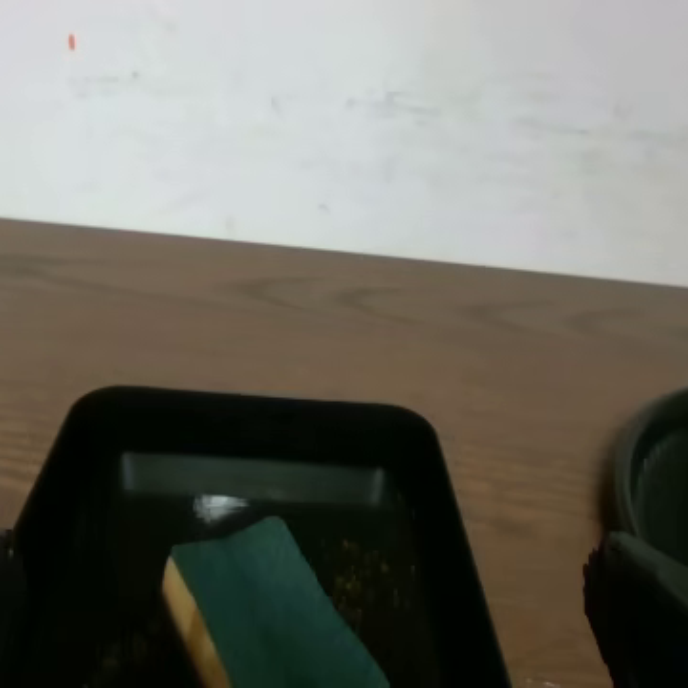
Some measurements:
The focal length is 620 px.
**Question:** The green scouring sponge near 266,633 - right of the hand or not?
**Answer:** No.

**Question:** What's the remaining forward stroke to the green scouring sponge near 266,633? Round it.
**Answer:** 3 in.

